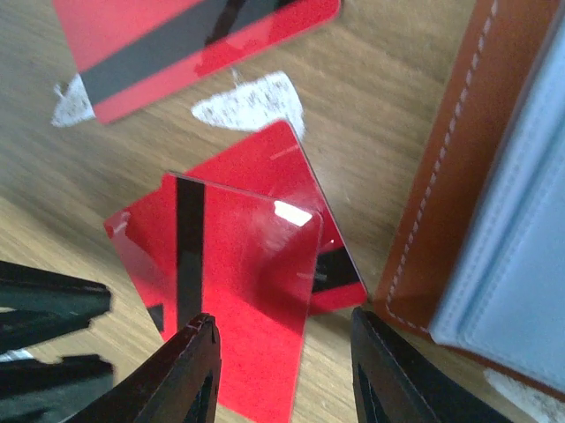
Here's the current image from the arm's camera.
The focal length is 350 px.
Operator: Judge whether point (148, 317) lies more than 11 cm away from the camera. (yes/no)
Robot: Yes.
Operator: Judge whether point (288, 379) lies more than 5 cm away from the camera. (yes/no)
Robot: Yes.
Operator: Judge whether point (33, 341) lies more than 30 cm away from the camera. (yes/no)
Robot: No.
Operator: Judge whether point (18, 117) lies more than 20 cm away from the camera. (yes/no)
Robot: No.
